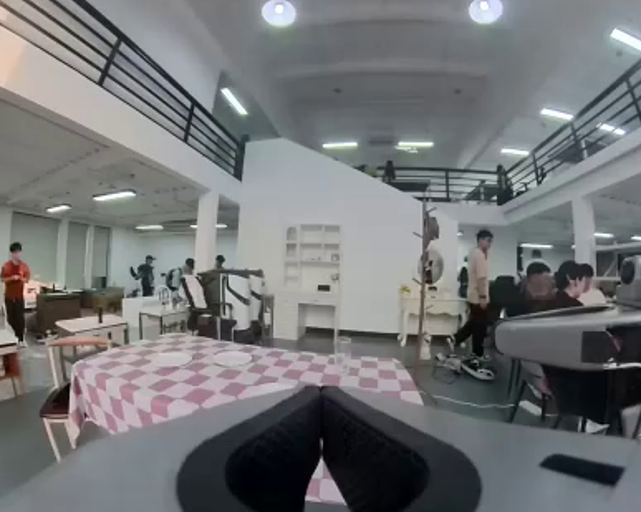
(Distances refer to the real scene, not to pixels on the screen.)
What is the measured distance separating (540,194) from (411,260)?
2.772 m

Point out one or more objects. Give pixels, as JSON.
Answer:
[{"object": "distant table", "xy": [285, 383]}]

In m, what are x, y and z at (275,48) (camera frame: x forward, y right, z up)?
(4.361, -0.916, 4.340)

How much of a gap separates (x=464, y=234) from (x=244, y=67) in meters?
5.895

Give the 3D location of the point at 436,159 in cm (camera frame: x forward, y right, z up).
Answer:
(833.1, 418.2, 349.9)

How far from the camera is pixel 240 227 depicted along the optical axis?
15.155 feet

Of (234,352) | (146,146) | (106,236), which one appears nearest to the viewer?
(234,352)

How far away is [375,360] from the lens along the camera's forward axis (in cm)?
99.8

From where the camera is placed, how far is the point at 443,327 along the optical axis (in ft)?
13.034

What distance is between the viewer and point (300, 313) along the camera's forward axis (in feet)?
13.173

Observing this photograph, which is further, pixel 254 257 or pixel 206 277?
pixel 254 257

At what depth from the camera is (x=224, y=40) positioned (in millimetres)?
3466

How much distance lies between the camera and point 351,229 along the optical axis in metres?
4.260

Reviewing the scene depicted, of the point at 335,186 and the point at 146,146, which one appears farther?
the point at 335,186

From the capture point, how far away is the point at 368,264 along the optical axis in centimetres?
417.3

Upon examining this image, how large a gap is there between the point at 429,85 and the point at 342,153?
12.769 ft

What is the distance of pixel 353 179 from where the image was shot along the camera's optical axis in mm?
4350

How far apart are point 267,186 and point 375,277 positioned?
2.594m
